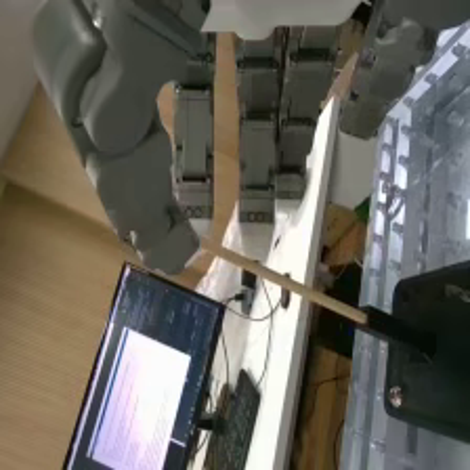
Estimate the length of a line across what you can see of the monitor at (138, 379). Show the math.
True size ~ 31.6 cm
Endpoints: (95, 366), (202, 398)
Size in pixels = sqrt((202 - 95)**2 + (398 - 366)**2) = 112 px
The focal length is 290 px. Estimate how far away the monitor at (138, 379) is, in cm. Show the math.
Depth = focal length * true size / size in pixels = 290 * 31.6 / 112 = 81.8 cm
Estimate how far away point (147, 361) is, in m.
0.826
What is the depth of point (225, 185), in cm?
251.8
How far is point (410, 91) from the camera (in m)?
0.273
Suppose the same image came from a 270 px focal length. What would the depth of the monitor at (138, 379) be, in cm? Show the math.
Depth = focal length * true size / size in pixels = 270 * 31.6 / 112 = 76.2 cm
